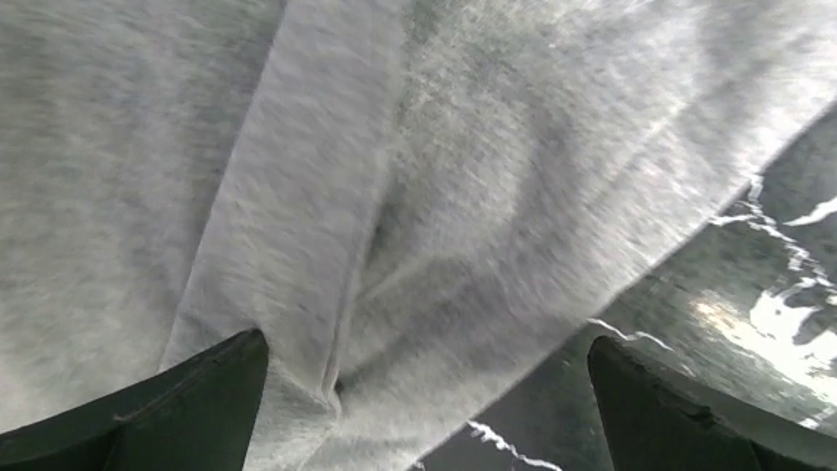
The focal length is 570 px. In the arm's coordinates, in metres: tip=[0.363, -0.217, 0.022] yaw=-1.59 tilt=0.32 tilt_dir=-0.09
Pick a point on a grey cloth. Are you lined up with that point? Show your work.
Grey cloth: at (397, 145)
Spot straight below the gripper: (427, 350)
Offset right in the image ≈ -0.007 m
Offset up in the image ≈ 0.055 m
Image right, in the arm's axes = (cos(yaw), sin(yaw)) = (cos(-1.59), sin(-1.59)) = (-0.019, -1.000)
Image up, in the arm's axes = (-sin(yaw), cos(yaw)) = (1.000, -0.019)
Move = offset right × image right + offset up × image up = -0.007 × (-0.019, -1.000) + 0.055 × (1.000, -0.019) = (0.055, 0.006) m
Target = tip + move = (0.363, -0.217) + (0.055, 0.006) = (0.418, -0.211) m
Distance to move = √(0.055² + 0.006²) = 0.055 m
Lined up (within 0.02 m)? 0.055 ≥ 0.02, so no
